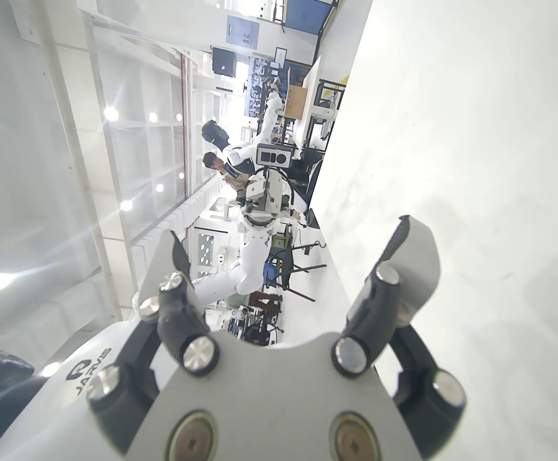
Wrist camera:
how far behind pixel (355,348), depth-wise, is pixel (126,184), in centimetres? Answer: 343.6 centimeters more distance.
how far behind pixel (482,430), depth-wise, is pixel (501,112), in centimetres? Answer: 2.9 centimeters more distance.
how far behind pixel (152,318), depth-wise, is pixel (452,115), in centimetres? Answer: 11.6 centimeters more distance.
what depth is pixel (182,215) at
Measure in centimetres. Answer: It's 458.6 centimeters away.
